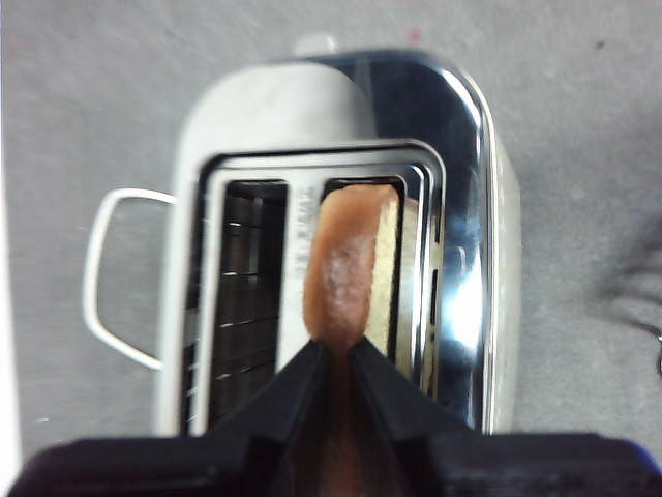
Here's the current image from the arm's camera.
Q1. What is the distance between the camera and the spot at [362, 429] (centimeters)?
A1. 9.6 centimeters.

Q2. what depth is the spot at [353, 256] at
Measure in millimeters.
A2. 119 millimeters.

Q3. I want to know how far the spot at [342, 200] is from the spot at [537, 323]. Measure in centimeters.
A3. 25.3 centimeters.

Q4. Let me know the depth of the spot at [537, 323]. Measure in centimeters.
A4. 33.1 centimeters.

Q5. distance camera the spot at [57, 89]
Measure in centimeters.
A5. 55.2 centimeters.

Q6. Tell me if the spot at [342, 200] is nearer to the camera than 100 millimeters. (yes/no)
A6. No.

